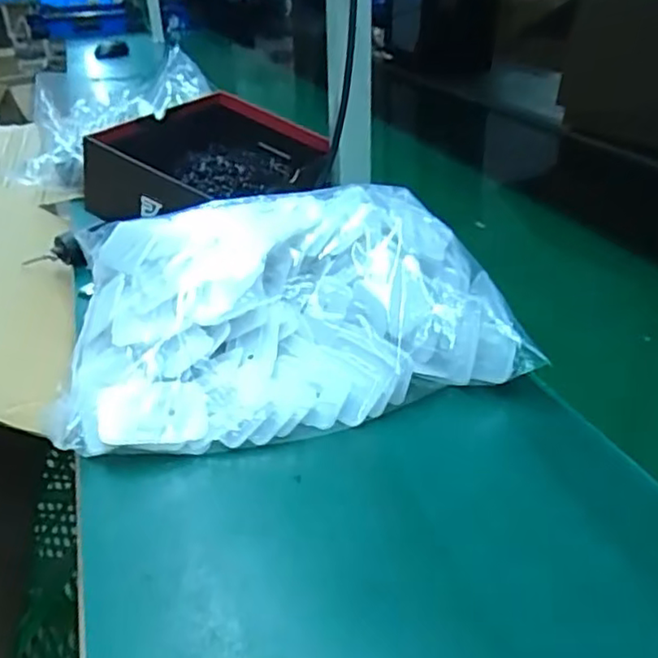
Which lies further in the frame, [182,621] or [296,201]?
[296,201]

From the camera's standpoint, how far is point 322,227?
0.531 metres

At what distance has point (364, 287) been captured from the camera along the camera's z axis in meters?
0.501

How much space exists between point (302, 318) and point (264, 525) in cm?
17.5

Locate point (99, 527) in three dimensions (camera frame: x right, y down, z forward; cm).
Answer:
(-13.8, 11.9, 38.7)

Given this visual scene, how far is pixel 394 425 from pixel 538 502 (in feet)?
0.377

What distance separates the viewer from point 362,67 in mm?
743

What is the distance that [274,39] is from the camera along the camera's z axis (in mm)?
2541

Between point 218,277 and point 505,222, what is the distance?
462 millimetres

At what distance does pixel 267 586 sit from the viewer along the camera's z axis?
0.357 m

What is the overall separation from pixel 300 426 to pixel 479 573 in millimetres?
161

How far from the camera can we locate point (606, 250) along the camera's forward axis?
2.589 ft

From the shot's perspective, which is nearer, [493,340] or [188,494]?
[188,494]

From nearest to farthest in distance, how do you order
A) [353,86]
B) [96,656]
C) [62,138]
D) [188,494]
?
1. [96,656]
2. [188,494]
3. [353,86]
4. [62,138]

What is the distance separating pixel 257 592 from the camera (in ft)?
1.161

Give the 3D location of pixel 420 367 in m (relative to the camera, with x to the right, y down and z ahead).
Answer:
(0.070, 0.029, 0.492)

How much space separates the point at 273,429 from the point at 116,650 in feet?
0.560

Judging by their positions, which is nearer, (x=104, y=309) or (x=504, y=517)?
(x=504, y=517)

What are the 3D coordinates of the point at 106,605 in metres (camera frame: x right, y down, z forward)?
(-0.117, 0.146, 0.341)

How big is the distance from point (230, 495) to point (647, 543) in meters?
0.251

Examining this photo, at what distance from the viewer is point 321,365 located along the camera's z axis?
0.494m

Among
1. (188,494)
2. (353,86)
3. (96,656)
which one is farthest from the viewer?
(353,86)

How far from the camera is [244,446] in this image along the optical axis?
1.462ft
